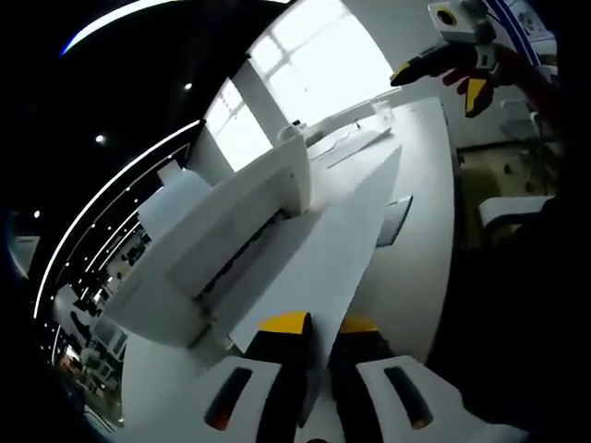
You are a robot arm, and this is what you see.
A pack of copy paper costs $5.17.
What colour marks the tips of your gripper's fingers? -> The tips of the fingers are yellow.
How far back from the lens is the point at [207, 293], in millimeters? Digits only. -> 281
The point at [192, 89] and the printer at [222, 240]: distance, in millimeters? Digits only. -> 4021
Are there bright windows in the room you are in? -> Yes, bright windows can be seen in the room.
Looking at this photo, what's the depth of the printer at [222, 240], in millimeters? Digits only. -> 286
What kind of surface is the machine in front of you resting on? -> It is resting on a smooth white tabletop.
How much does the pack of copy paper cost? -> $5.17
